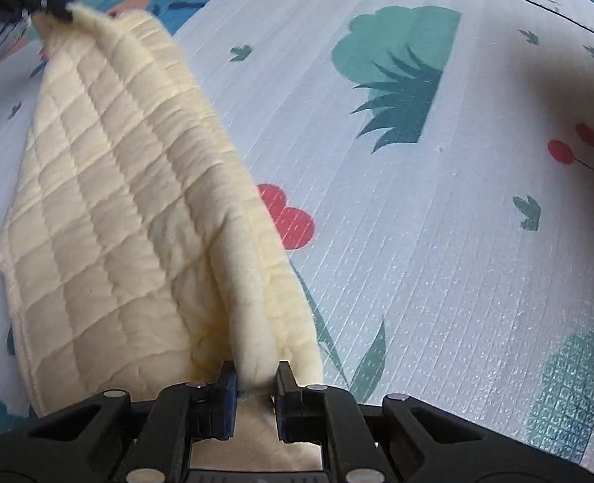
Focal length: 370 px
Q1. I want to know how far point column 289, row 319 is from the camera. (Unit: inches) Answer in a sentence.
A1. Relative to the camera, point column 289, row 319 sits at a depth of 6 in.

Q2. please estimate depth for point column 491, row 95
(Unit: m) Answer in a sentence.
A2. Along the camera's viewing axis, point column 491, row 95 is 0.25 m out.

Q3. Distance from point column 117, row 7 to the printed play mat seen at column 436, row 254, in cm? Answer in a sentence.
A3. The Euclidean distance from the printed play mat seen at column 436, row 254 to point column 117, row 7 measures 52 cm.

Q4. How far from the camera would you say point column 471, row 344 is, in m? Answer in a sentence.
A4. Relative to the camera, point column 471, row 344 sits at a depth of 0.18 m.

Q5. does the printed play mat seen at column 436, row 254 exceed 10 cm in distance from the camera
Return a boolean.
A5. True

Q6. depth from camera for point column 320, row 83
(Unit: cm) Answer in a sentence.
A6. The distance between the lens and point column 320, row 83 is 27 cm.

